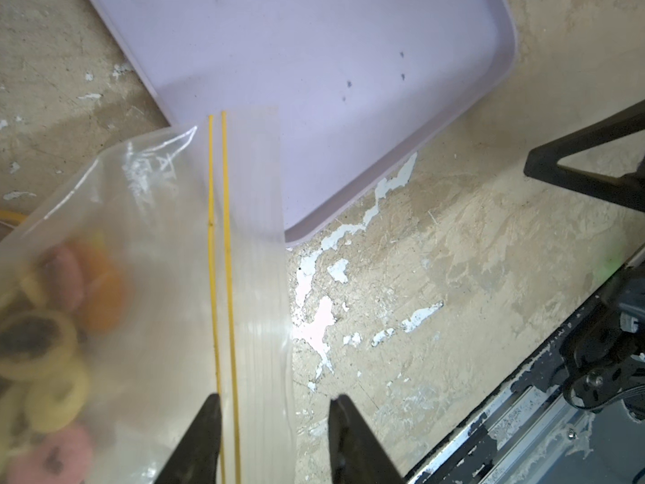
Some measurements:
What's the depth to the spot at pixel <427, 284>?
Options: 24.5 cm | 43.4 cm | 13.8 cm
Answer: 24.5 cm
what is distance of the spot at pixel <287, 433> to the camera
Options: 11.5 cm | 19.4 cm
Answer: 19.4 cm
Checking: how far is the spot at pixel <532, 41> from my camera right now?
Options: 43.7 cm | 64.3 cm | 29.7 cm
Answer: 29.7 cm
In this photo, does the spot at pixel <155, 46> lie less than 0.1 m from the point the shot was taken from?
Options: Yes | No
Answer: No
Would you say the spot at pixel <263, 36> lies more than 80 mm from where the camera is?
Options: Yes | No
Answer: Yes
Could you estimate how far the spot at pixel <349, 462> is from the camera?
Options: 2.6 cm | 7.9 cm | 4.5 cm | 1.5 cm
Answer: 7.9 cm
